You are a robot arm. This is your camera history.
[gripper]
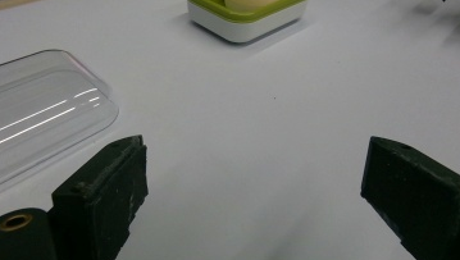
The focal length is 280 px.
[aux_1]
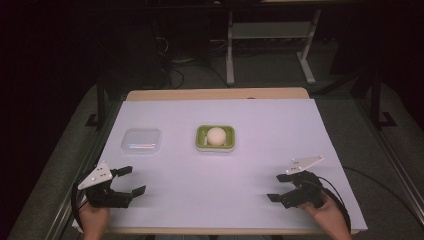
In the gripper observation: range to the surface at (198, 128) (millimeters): 218
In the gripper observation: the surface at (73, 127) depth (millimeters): 209
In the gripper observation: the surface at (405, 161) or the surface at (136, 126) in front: surface at (405, 161)
